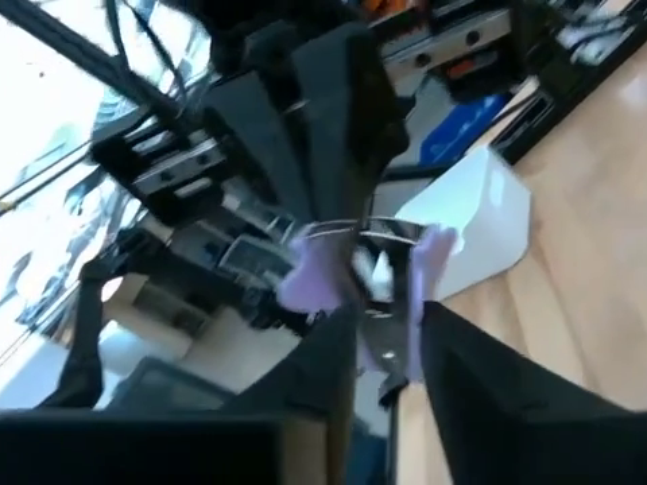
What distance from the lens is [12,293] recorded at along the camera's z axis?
3067mm

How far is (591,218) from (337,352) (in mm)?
419

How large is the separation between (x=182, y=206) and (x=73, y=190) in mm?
3884

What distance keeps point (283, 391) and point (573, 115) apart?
1.964 ft

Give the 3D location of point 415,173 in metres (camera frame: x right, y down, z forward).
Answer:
(0.134, -0.100, 0.626)

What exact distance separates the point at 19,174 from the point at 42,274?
2.482 feet

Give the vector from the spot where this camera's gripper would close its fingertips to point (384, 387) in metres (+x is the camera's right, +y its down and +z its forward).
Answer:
(0.063, 0.164, 0.440)

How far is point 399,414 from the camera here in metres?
0.50

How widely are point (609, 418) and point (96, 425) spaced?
0.149ft

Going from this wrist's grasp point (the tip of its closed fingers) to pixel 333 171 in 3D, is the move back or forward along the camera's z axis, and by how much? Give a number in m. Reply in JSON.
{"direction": "forward", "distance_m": 0.029}

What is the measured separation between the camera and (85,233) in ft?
11.72

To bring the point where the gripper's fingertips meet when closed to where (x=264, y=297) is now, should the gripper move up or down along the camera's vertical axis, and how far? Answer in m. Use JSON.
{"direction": "down", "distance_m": 0.084}

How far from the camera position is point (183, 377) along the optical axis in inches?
51.65

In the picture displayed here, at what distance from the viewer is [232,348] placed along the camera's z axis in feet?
13.95

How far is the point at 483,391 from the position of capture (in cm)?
6.6

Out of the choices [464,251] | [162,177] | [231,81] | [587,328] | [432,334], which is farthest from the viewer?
[464,251]

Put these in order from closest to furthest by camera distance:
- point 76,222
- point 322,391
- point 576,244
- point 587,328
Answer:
1. point 322,391
2. point 587,328
3. point 576,244
4. point 76,222

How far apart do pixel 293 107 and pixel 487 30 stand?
0.08 m

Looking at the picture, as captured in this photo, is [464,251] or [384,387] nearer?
[464,251]

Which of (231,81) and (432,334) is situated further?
(231,81)

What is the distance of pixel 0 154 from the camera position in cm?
314.1

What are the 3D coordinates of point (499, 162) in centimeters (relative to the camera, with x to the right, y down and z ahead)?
(20.4, -9.3, 49.6)

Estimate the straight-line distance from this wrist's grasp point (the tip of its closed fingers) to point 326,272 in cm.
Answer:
2.3

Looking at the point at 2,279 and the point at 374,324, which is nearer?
the point at 374,324

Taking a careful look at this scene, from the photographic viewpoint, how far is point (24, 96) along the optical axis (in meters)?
3.19

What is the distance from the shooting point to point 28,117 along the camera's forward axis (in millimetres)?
3288

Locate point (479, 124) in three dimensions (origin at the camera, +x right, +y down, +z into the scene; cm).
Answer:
(76.4, -57.7, 210.7)
